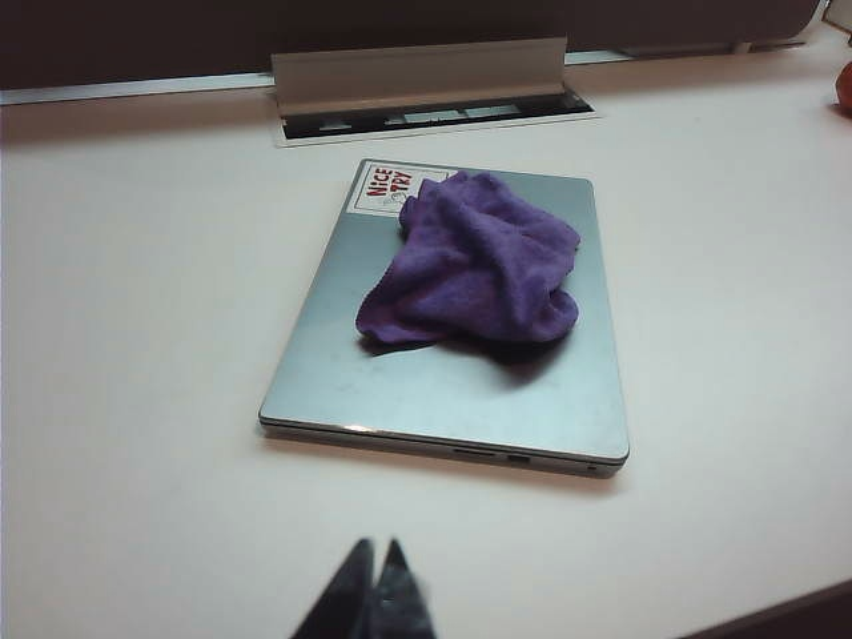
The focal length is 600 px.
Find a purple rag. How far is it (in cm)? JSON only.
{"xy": [478, 260], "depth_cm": 42.2}
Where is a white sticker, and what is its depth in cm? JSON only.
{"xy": [388, 187], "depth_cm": 57.5}
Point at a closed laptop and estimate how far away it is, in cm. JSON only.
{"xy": [439, 380], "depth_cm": 39.8}
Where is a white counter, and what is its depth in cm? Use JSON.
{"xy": [148, 321], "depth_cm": 45.4}
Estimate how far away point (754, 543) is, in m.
0.348
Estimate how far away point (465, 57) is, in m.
0.779
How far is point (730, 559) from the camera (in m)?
0.340
